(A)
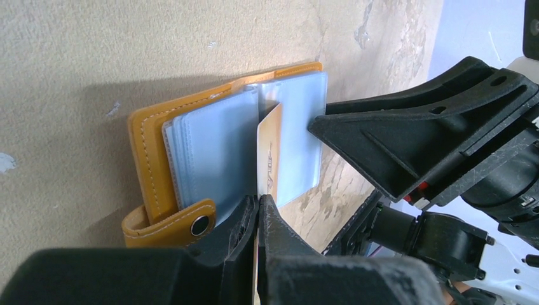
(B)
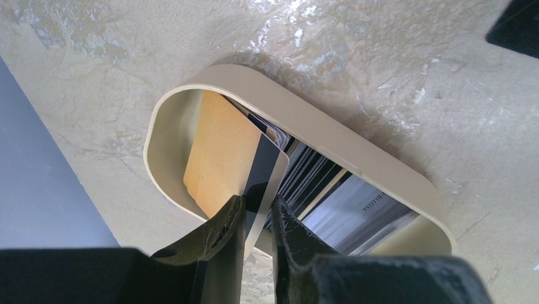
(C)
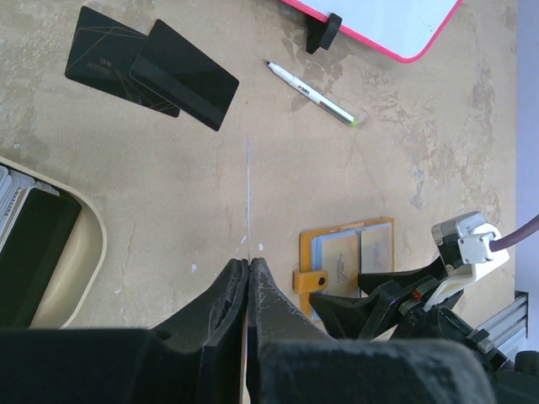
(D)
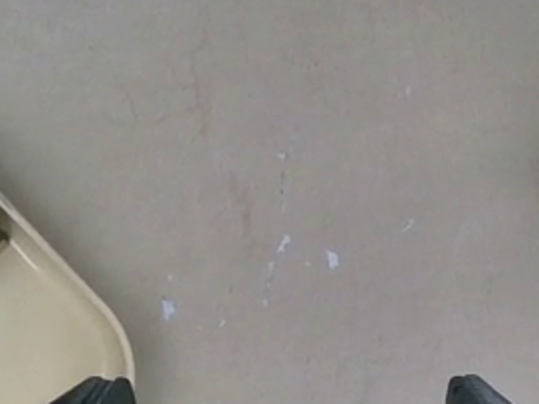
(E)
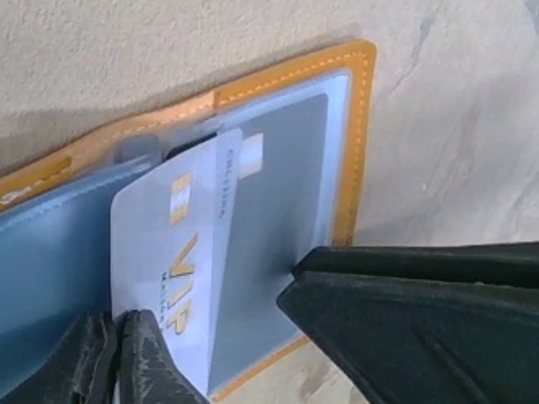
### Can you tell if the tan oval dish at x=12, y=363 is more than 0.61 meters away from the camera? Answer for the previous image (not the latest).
No.

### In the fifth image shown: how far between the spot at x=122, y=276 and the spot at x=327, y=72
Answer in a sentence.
A string stretched from the spot at x=122, y=276 to the spot at x=327, y=72 would measure 0.083 meters.

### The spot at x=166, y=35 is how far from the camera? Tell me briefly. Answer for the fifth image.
The camera depth at the spot at x=166, y=35 is 0.152 meters.

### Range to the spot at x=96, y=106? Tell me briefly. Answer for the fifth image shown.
The camera depth at the spot at x=96, y=106 is 0.145 meters.

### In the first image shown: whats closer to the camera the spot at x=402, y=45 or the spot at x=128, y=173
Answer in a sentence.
When the spot at x=402, y=45 and the spot at x=128, y=173 are compared by distance to the camera, the closer is the spot at x=128, y=173.

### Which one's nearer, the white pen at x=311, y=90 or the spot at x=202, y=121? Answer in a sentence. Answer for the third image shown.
Comparing the white pen at x=311, y=90 and the spot at x=202, y=121, the smaller distance from the camera belongs to the spot at x=202, y=121.

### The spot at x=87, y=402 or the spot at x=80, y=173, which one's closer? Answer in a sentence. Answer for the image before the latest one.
Of the spot at x=80, y=173 and the spot at x=87, y=402, the camera is closer to the spot at x=87, y=402.

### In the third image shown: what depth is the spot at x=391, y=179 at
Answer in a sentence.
Along the camera's viewing axis, the spot at x=391, y=179 is 0.471 meters out.

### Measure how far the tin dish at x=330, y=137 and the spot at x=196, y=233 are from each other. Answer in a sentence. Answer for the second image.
Between the tin dish at x=330, y=137 and the spot at x=196, y=233, the distance is 0.082 meters.

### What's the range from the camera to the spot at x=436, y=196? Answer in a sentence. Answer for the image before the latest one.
From the lens, the spot at x=436, y=196 is about 0.369 meters away.

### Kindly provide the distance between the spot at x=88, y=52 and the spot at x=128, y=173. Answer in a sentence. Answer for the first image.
From the spot at x=88, y=52 to the spot at x=128, y=173 it is 0.049 meters.

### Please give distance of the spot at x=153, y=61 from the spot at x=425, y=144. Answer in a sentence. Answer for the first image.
The spot at x=153, y=61 and the spot at x=425, y=144 sit about 0.166 meters from each other.

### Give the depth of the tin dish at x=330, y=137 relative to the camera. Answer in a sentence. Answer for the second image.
The tin dish at x=330, y=137 has a depth from the camera of 0.140 meters.

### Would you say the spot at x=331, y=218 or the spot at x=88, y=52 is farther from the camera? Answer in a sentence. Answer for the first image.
Of the spot at x=331, y=218 and the spot at x=88, y=52, the one farther from the camera is the spot at x=331, y=218.

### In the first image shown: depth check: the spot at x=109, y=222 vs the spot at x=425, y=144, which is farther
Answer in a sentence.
Of the spot at x=109, y=222 and the spot at x=425, y=144, the more remote from the camera is the spot at x=425, y=144.

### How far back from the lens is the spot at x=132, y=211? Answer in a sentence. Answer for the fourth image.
The distance from the camera to the spot at x=132, y=211 is 0.345 meters.

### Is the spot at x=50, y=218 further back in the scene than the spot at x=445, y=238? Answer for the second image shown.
Yes.

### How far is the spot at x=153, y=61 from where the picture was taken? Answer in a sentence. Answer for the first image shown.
The camera sees the spot at x=153, y=61 at a depth of 0.112 meters.

